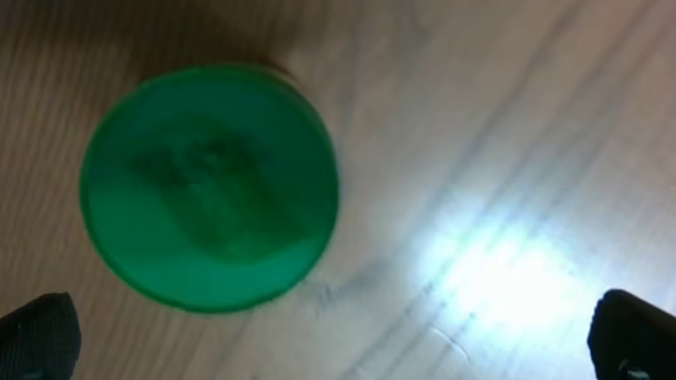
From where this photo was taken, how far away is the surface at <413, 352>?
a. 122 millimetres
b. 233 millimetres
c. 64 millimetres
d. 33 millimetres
b.
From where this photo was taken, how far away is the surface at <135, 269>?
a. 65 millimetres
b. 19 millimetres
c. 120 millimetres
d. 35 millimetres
c.
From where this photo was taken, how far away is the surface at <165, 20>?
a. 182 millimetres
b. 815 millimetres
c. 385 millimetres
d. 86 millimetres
a.
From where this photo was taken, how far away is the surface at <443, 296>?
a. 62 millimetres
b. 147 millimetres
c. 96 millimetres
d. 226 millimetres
d.
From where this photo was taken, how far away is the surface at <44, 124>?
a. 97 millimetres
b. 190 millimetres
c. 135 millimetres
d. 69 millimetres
b.
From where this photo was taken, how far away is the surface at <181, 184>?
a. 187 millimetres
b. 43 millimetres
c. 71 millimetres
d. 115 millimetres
d.
